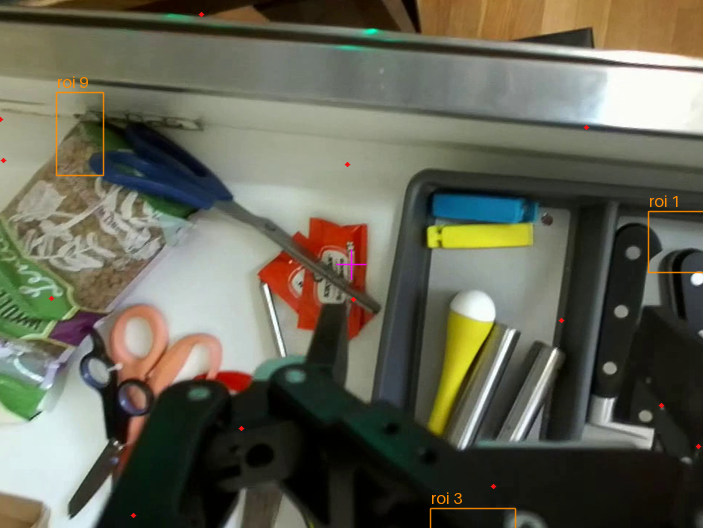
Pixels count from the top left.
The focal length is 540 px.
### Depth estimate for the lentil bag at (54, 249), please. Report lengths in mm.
357 mm.

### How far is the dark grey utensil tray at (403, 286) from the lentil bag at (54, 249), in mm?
224 mm.

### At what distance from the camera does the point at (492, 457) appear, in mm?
90 mm.

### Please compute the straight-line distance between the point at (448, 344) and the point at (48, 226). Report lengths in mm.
261 mm.

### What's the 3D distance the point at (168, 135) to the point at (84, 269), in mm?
106 mm.

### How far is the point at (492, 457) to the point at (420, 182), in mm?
226 mm.

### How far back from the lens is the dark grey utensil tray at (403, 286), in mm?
318 mm.

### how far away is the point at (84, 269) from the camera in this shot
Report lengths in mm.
363 mm.

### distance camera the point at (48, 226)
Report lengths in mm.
354 mm.

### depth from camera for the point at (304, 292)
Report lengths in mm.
373 mm.

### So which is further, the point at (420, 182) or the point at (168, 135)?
The point at (168, 135).

